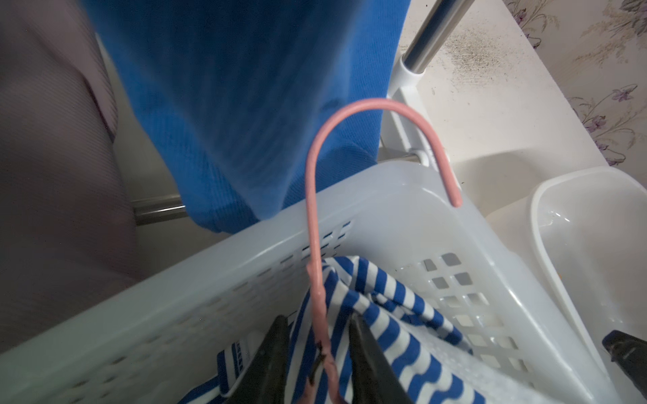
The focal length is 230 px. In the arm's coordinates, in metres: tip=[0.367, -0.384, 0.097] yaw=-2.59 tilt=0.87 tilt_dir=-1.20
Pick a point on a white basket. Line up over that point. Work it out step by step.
White basket: at (135, 349)
Where the gripper would land: (319, 327)
Gap right in the image: about -0.065 m
Gap up in the image: about -0.005 m
Image right, in the arm's axes = (cos(yaw), sin(yaw)) = (cos(-2.59), sin(-2.59)) = (-0.852, -0.524)
Image up, in the arm's axes = (-sin(yaw), cos(yaw)) = (0.524, -0.852)
Move = gap right * image right + gap up * image up = -0.065 * (-0.852, -0.524) + (-0.005) * (0.524, -0.852) = (0.053, 0.038) m
New position = tip + move = (0.367, -0.384) + (0.053, 0.038) = (0.420, -0.346) m
Distance to move = sqrt(0.053^2 + 0.038^2) = 0.065 m
Lined up to begin with (within 0.02 m)? 0.065 >= 0.02, so no
